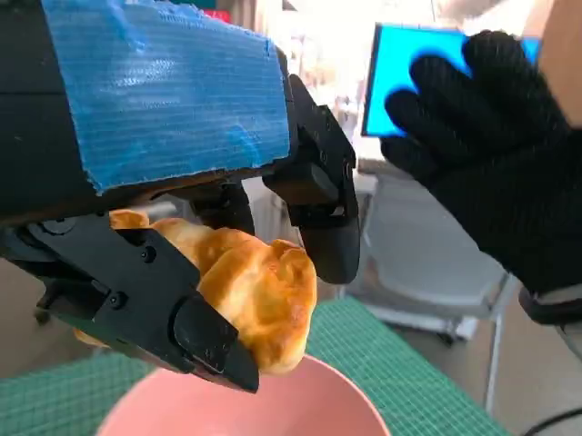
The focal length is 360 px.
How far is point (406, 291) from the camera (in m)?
1.071
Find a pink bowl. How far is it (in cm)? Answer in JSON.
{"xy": [310, 401], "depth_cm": 30.1}
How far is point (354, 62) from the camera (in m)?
4.349
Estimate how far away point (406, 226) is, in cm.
99.3
